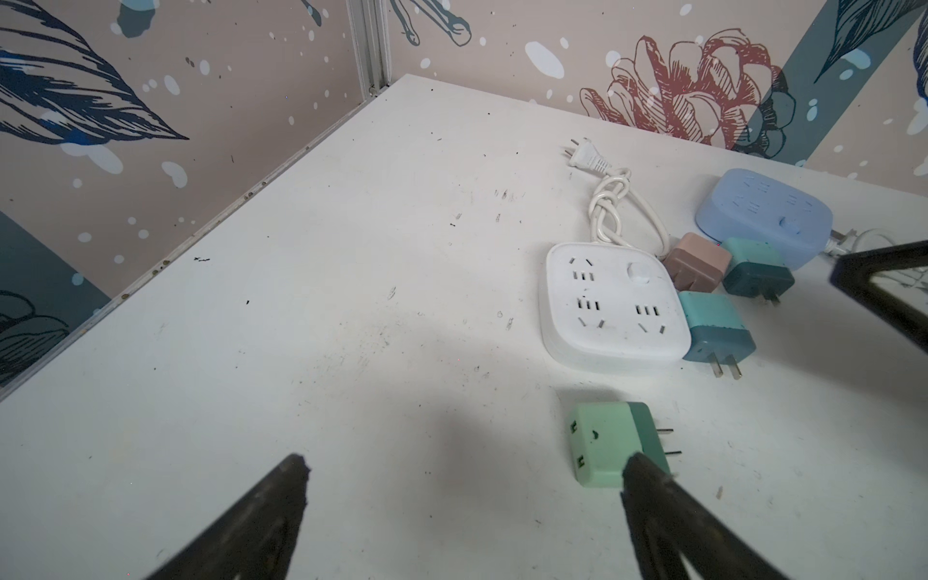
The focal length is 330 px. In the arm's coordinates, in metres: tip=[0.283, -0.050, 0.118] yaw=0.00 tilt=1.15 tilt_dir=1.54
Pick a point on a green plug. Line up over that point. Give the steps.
Green plug: at (608, 445)
Where the gripper would land: (445, 517)
Gap right in the image ≈ 0.089 m
Gap up in the image ≈ 0.028 m
Image right, in the arm's axes = (cos(yaw), sin(yaw)) = (cos(0.00), sin(0.00)) = (1.000, 0.000)
Image up, in the arm's axes = (-sin(yaw), cos(yaw)) = (0.000, 1.000)
Move = gap right × image right + gap up × image up = 0.089 × (1.000, 0.000) + 0.028 × (0.000, 1.000) = (0.089, 0.028) m
Target = tip + move = (0.283, -0.050) + (0.089, 0.028) = (0.372, -0.022) m
Distance to move = √(0.089² + 0.028²) = 0.093 m
Lined up to begin with (within 0.02 m)? 0.093 ≥ 0.02, so no
